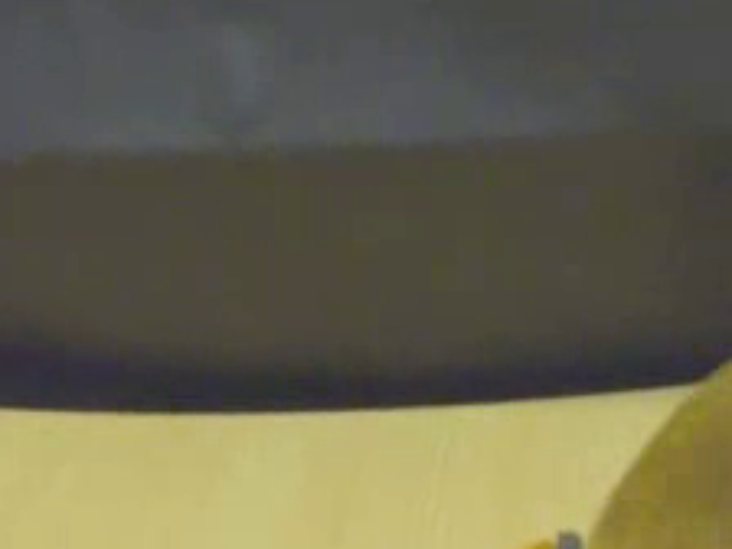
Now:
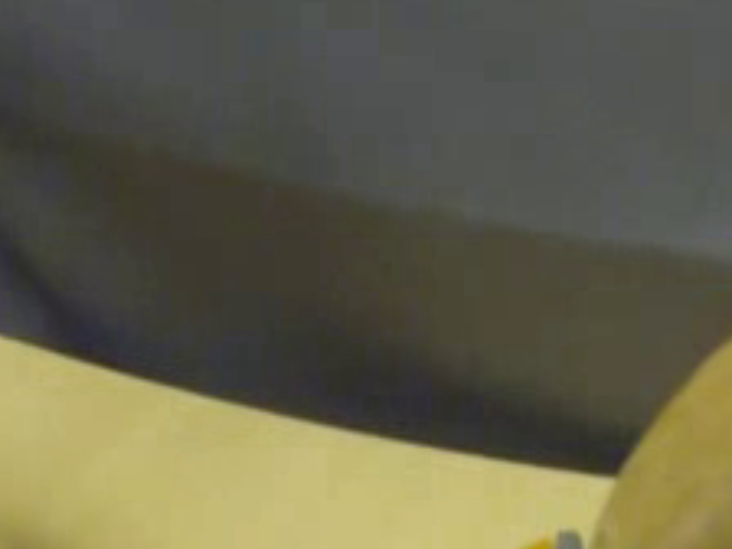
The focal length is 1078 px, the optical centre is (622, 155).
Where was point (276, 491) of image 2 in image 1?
out of view
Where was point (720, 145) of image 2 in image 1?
[87, 25]
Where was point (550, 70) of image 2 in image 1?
out of view
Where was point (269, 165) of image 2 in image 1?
out of view
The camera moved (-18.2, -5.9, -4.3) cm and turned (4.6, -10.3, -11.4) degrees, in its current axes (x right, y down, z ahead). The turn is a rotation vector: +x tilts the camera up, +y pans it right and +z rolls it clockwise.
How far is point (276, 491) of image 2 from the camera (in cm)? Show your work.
Same point in image 1: out of view, so can't triangulate
Depth ≈ 52.8 cm
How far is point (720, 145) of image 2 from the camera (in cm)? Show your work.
Same point in image 1: (87, 25)
Lens distortion: too large to triangulate
Depth ≈ 49.7 cm
